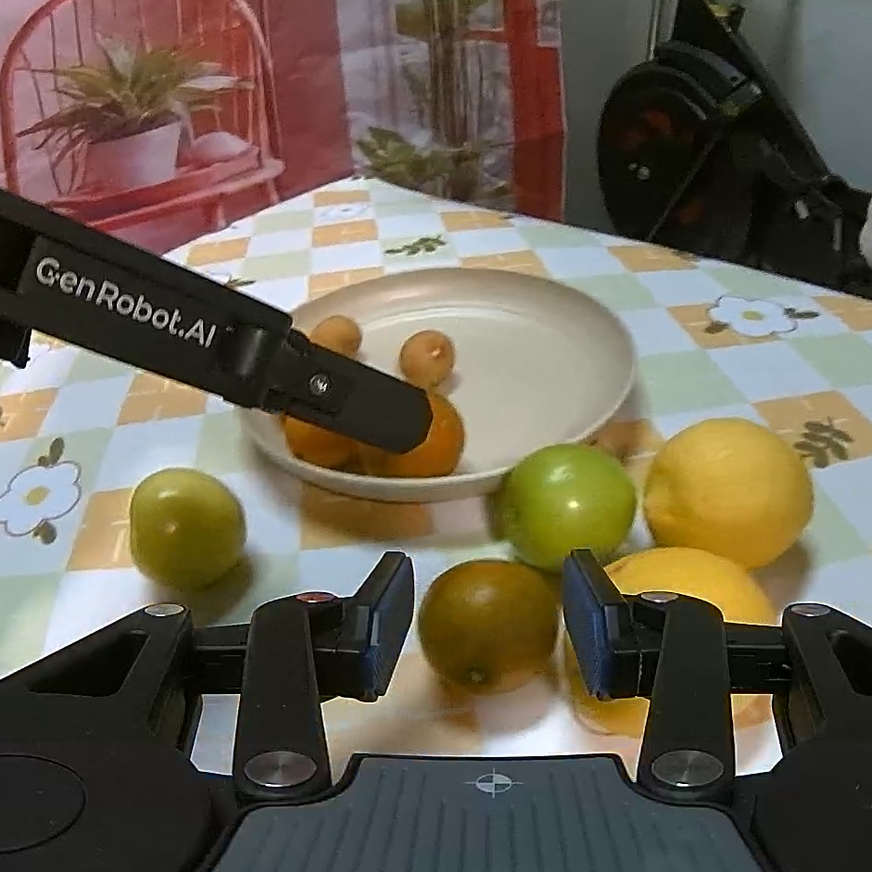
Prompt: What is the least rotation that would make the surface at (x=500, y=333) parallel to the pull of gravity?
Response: 85 deg

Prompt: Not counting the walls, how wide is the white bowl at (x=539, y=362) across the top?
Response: 7.4 in

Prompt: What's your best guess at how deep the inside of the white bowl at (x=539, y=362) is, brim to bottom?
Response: 0.8 in

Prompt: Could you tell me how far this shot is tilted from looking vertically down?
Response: 53 deg

